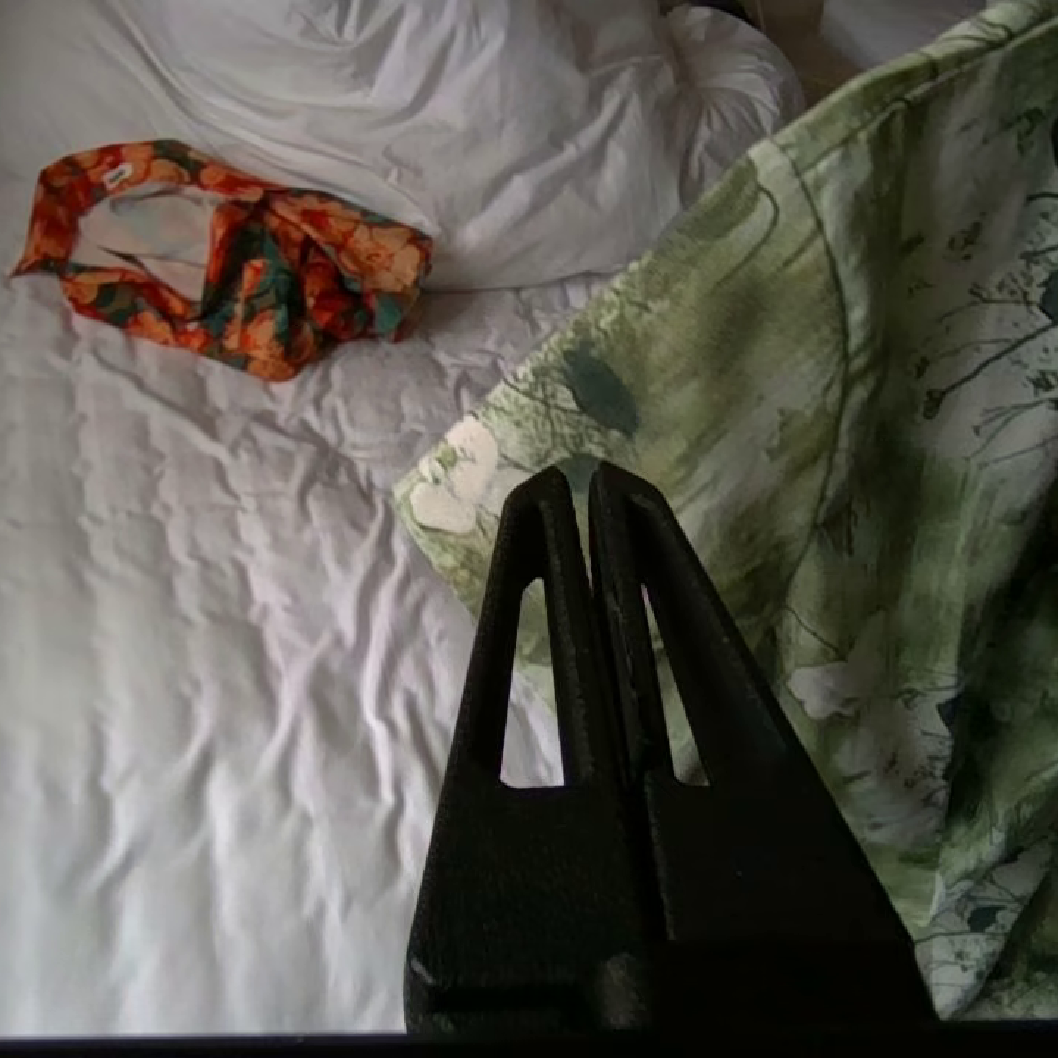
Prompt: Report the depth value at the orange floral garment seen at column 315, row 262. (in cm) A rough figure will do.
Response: Roughly 100 cm from the viewpoint.

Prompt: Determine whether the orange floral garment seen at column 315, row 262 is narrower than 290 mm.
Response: Yes.

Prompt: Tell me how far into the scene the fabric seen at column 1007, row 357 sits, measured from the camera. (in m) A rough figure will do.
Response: Estimated at 0.23 m.

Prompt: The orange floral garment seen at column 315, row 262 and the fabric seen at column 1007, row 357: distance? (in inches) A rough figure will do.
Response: Straight line: 34 in.

